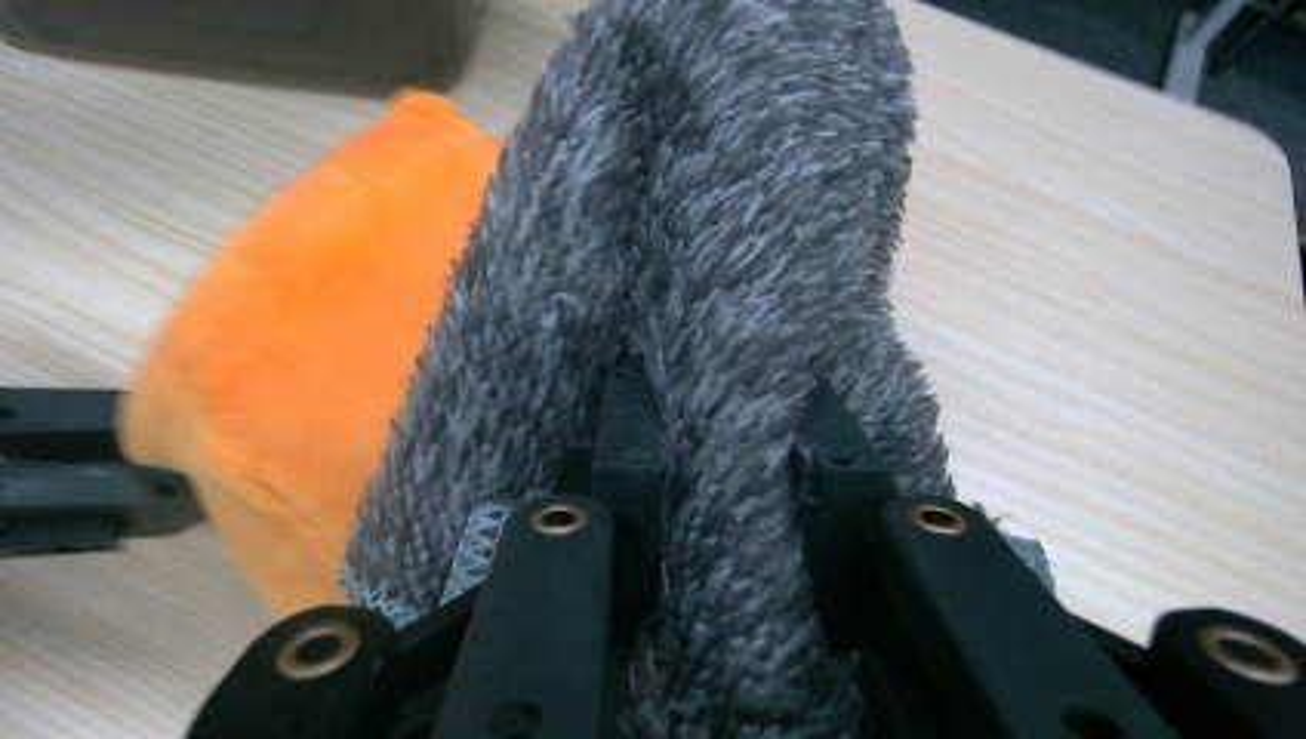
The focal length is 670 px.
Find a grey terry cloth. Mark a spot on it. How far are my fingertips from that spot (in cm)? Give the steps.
Where the fingertips would meet: at (704, 408), depth ≈ 11.2 cm
Grey terry cloth: at (725, 198), depth ≈ 8.7 cm
Forward = object depth − fingertip depth = 8.7 − 11.2 = -2.5 cm
Right of the fingertips ≈ 0.1 cm
Down from the fingertips ≈ -2.9 cm
Straight-line distance = √(forward² + right² + down²) = √((-2.5)² + 0.1² + (-2.9)²) = 3.8 cm
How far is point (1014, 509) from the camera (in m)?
0.224
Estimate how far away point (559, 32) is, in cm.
32.5
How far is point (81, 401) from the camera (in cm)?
16.0
